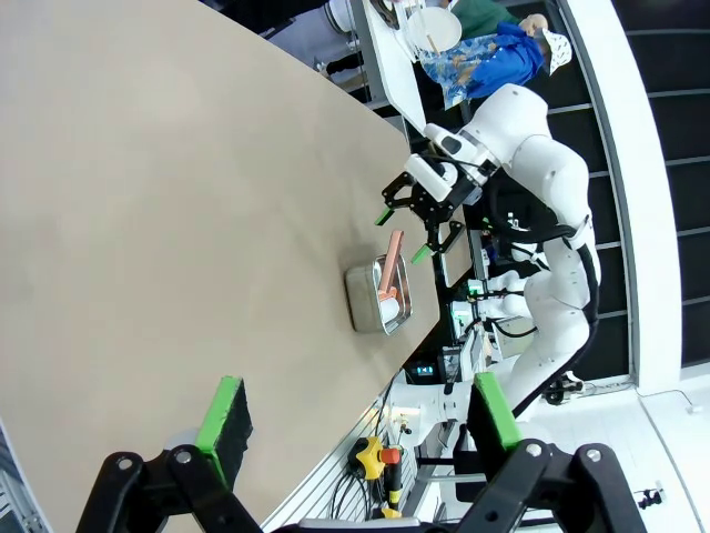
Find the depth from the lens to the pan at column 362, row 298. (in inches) 24.4 inches.
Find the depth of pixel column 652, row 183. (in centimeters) 279.1 centimeters.
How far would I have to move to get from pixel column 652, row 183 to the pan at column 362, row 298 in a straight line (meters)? 3.488 meters.
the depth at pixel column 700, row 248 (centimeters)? 264.1 centimeters.
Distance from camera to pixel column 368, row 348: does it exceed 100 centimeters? No.
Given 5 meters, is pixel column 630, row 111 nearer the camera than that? Yes.
